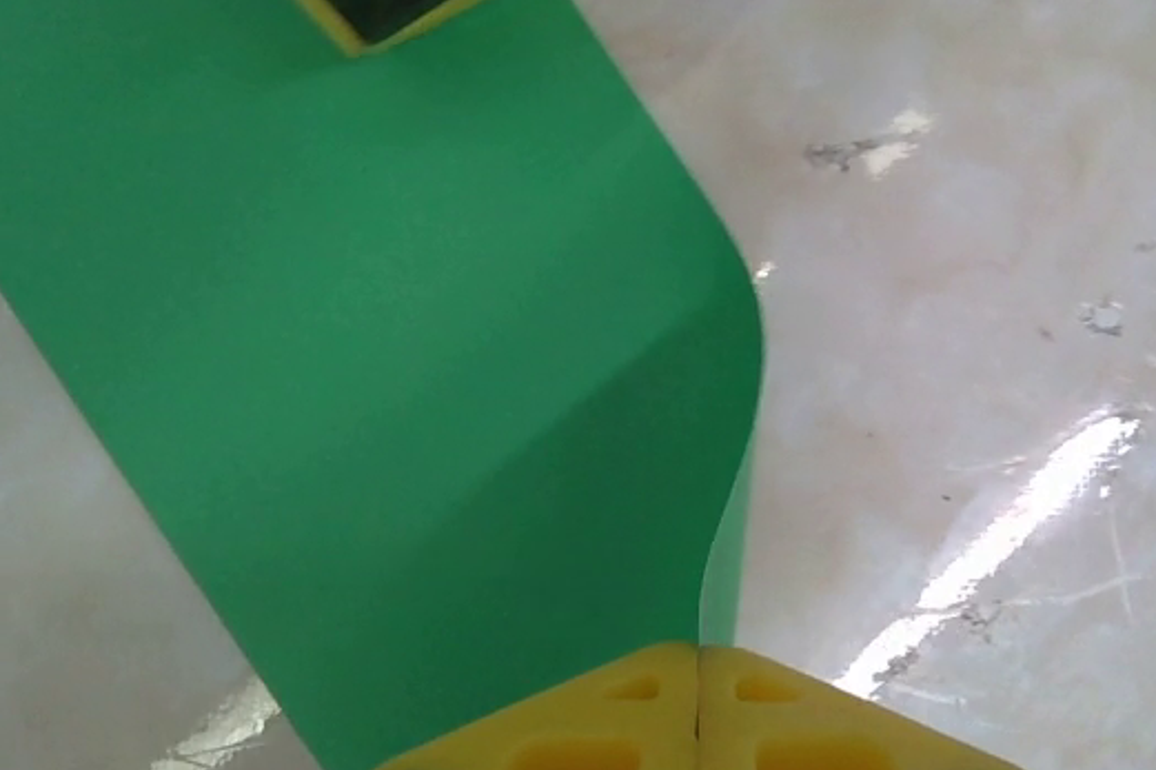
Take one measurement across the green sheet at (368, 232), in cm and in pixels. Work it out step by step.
Actual span ~ 9.6 cm
Opposite edges: (90, 418), (612, 70)
Span in pixels = sqrt((612 - 90)**2 + (418 - 70)**2) = 627 px
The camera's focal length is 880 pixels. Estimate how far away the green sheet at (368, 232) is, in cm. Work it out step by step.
Depth = focal length * actual span / span in pixels = 880 * 9.6 / 627 = 13.5 cm
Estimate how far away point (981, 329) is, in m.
0.149
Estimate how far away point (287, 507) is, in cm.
13.1
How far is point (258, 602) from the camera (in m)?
0.130
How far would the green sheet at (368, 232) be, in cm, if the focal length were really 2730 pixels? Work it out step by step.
Depth = focal length * actual span / span in pixels = 2730 * 9.6 / 627 = 41.8 cm
